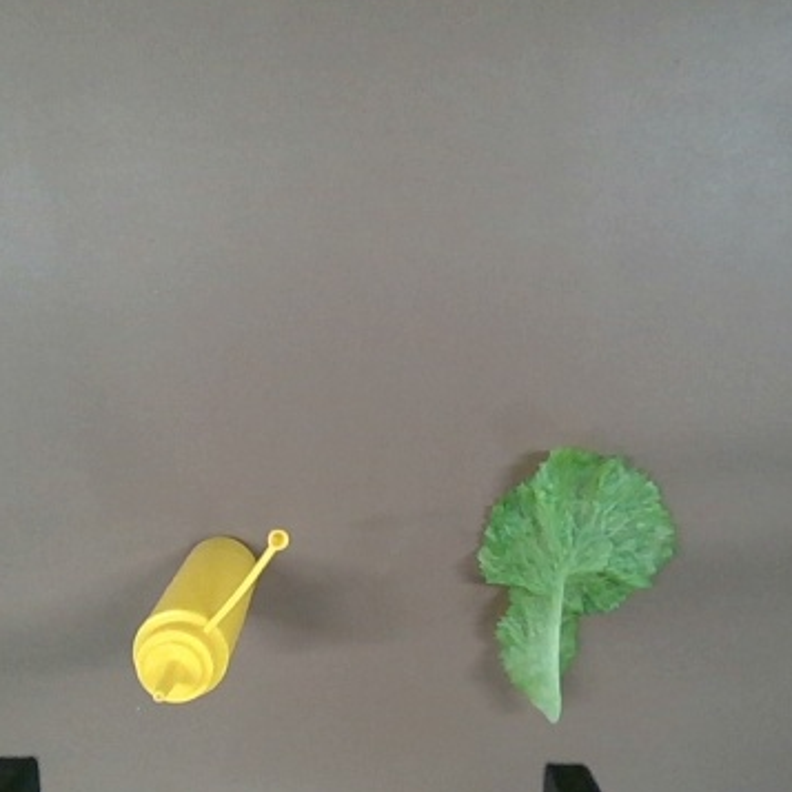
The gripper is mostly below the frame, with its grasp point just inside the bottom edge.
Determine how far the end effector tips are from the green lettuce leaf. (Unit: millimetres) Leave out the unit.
404
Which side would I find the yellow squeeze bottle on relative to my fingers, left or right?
left
